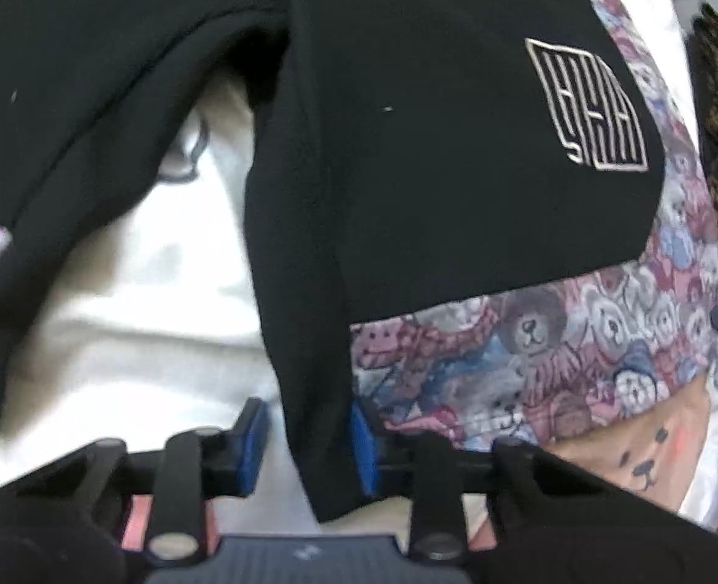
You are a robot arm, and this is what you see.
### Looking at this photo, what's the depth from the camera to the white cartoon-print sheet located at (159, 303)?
13.4 centimeters

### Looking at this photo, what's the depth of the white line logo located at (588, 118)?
22.3 centimeters

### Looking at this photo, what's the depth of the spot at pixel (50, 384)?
12.2 centimeters

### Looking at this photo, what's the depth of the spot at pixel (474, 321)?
18.3 centimeters

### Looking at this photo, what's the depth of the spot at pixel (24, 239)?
11.2 centimeters

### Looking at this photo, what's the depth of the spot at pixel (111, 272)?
12.9 centimeters

